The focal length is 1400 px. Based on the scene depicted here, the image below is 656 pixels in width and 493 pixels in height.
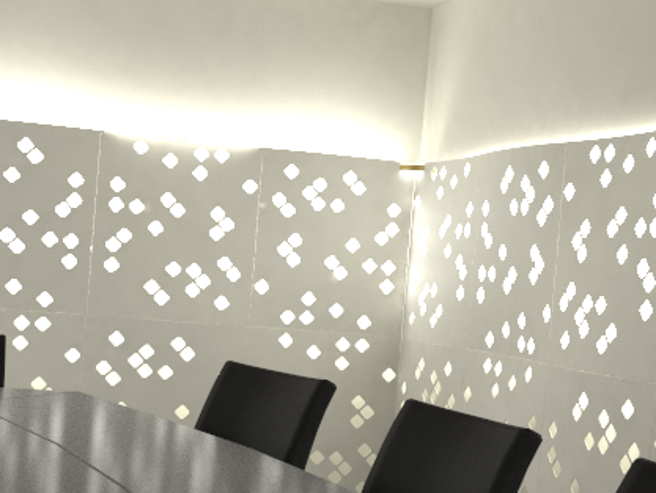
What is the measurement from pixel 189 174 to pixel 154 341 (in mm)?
612

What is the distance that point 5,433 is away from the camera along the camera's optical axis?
2294mm

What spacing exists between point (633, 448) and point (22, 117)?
2462 millimetres

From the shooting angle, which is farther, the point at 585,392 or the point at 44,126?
the point at 44,126

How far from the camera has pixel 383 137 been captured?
538cm

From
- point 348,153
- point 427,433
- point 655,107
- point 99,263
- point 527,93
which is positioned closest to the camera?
point 427,433

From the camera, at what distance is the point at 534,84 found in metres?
4.54

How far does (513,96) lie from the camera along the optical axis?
468 cm

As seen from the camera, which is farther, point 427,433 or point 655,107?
point 655,107

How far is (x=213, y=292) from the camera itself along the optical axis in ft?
16.5

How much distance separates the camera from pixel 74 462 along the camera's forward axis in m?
2.05

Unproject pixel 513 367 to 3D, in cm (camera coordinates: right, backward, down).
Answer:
(58, -438, 38)

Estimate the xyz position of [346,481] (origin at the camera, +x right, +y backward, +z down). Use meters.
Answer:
(0.07, -5.18, 0.87)

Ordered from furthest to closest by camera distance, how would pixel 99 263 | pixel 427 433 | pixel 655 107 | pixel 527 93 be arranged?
1. pixel 99 263
2. pixel 527 93
3. pixel 655 107
4. pixel 427 433

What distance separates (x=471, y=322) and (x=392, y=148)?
3.22 ft

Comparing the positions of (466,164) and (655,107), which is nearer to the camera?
(655,107)

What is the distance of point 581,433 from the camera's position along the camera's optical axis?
3.87 meters

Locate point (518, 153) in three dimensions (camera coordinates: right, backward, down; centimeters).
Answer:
(59, -439, -29)

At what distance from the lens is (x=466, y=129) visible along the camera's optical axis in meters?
5.03

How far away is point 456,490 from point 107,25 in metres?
3.22

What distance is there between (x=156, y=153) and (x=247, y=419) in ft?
7.17

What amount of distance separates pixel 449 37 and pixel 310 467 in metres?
1.68

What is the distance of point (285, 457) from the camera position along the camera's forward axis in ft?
9.00
